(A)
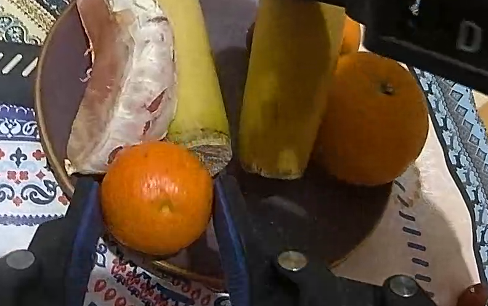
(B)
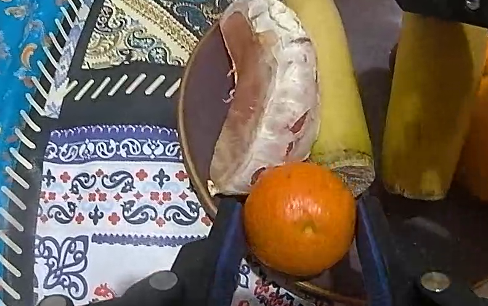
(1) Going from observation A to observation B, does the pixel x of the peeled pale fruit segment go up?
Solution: yes
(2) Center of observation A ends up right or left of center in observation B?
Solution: right
